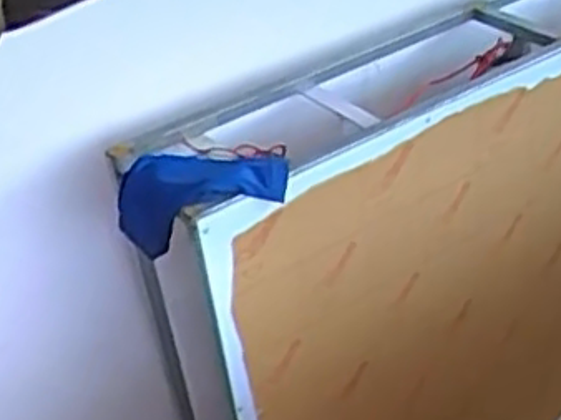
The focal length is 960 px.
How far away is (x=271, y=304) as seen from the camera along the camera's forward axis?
3.832 feet

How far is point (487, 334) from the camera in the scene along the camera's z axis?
1.466 metres

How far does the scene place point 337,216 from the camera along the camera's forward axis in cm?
117.5

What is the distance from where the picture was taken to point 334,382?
1.310m

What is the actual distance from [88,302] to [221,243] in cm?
30.0

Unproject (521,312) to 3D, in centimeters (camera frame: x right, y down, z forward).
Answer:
(38.0, 16.2, 149.0)

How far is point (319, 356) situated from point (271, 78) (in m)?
0.374

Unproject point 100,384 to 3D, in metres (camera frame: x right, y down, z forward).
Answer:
(-0.253, 0.246, 1.368)

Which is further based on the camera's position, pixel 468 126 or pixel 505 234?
pixel 505 234

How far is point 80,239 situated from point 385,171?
0.397 metres

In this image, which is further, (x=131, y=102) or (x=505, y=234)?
(x=505, y=234)

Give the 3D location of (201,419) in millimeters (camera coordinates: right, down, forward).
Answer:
(-112, 298, 1371)

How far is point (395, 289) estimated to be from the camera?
1.318 metres

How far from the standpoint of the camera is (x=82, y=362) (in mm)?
1334

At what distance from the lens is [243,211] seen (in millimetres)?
1051

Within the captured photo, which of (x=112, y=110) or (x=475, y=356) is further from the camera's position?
(x=475, y=356)

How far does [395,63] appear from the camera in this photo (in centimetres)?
138.8

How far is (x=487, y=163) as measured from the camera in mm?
1301

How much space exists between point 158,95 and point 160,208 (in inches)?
7.96

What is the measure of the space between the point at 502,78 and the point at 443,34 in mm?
183

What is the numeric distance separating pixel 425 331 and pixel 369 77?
0.377 meters
